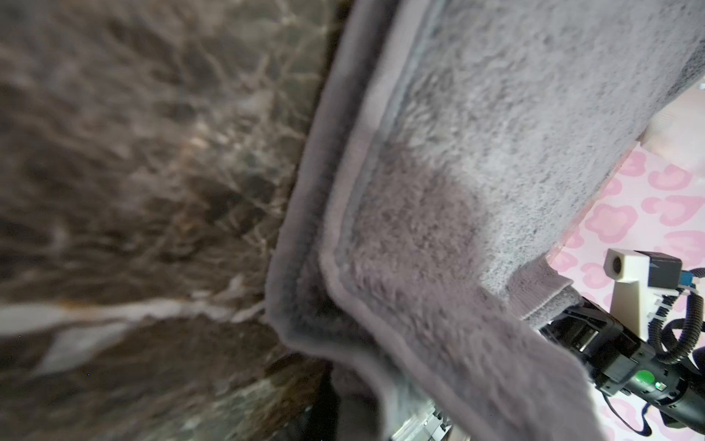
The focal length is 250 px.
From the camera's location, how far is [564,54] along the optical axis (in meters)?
0.074

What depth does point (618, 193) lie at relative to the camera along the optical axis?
0.594 metres

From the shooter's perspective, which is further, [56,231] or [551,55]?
[551,55]

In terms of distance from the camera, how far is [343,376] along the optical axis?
0.076 m

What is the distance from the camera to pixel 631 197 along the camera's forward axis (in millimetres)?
581

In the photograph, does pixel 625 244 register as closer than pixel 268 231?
No

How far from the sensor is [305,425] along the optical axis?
0.120 metres

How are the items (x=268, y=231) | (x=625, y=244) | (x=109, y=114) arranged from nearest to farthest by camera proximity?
(x=109, y=114), (x=268, y=231), (x=625, y=244)

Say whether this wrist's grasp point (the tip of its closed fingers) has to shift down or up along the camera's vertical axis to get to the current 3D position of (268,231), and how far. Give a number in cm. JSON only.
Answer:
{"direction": "up", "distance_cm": 4.8}

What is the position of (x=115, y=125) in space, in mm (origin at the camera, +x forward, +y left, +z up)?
(34, 31, 12)

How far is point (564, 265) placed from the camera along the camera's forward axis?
660 mm

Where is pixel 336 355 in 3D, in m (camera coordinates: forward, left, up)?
(0.073, 0.002, -0.038)

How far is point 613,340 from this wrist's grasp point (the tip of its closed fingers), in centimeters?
36.2

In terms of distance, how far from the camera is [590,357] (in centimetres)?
28.7

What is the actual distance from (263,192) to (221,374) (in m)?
0.053

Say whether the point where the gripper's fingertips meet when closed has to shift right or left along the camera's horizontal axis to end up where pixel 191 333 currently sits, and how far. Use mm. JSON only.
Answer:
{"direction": "left", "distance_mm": 34}

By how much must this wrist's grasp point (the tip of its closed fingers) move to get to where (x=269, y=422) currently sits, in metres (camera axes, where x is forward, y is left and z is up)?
(0.007, 0.029, -0.027)

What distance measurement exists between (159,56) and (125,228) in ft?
0.083

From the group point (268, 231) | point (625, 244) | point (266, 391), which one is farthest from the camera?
point (625, 244)

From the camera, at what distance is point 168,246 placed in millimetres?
45

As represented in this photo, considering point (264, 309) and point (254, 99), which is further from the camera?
point (264, 309)

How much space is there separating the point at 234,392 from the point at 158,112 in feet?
0.255

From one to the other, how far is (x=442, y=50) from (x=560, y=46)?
0.047 m

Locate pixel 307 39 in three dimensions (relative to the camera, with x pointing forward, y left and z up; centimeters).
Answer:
(4.3, 0.6, 3.0)

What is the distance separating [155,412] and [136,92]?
2.76 inches

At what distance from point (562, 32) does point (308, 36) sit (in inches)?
2.89

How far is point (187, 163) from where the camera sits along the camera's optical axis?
0.041m
